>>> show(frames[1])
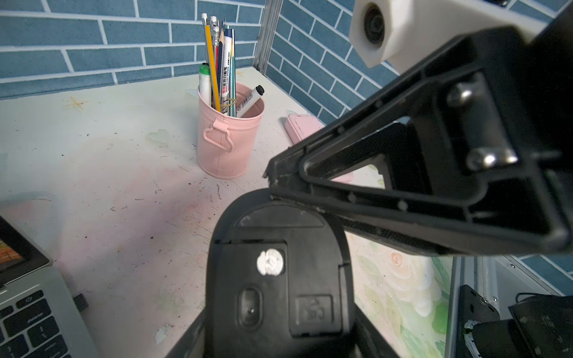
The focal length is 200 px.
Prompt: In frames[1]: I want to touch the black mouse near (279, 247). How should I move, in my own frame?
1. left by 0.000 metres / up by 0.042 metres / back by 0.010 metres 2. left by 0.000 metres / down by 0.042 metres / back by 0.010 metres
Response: 1

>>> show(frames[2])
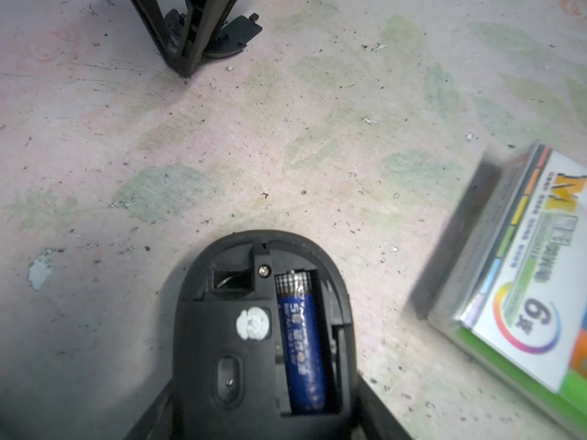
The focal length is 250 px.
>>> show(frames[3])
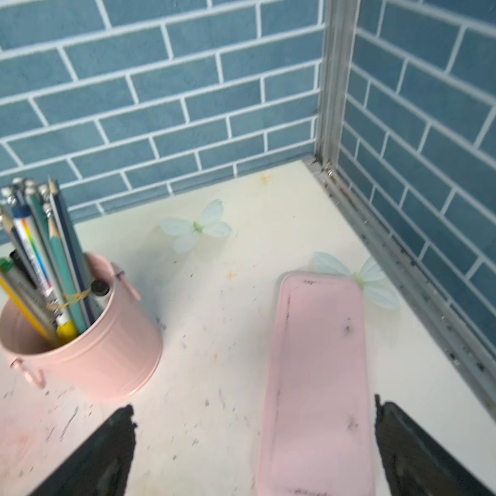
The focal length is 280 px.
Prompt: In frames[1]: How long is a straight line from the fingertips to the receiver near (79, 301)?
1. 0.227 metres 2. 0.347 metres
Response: 1

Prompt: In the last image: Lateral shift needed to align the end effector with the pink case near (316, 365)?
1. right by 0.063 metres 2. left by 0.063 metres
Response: 1

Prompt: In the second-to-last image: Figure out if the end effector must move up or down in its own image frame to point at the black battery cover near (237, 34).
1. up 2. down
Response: 1

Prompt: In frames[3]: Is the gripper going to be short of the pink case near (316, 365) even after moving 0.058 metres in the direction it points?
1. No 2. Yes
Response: 2

